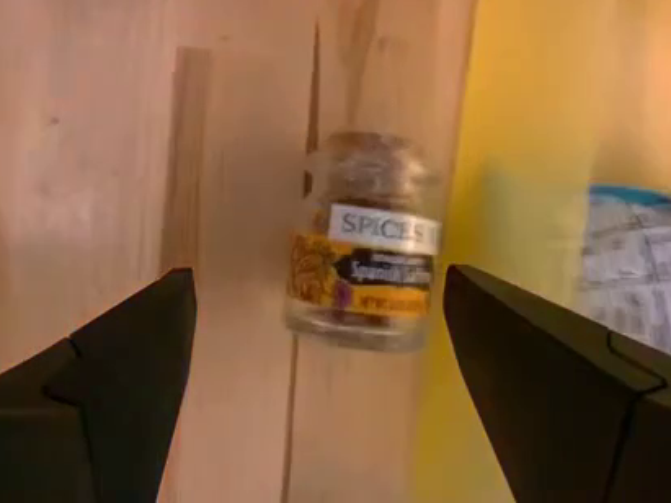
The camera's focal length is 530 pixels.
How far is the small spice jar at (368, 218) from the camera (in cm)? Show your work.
Physical size: about 5.8 cm
Opposite edges: (348, 344), (383, 135)
Size in the image = sqrt((383 - 348)^2 + (344 - 135)^2) = 212 px
Depth = focal length * physical size / size in the image = 530 * 5.8 / 212 = 14.5 cm
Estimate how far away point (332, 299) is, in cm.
13.8
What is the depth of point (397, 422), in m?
0.18
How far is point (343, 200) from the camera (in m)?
0.14
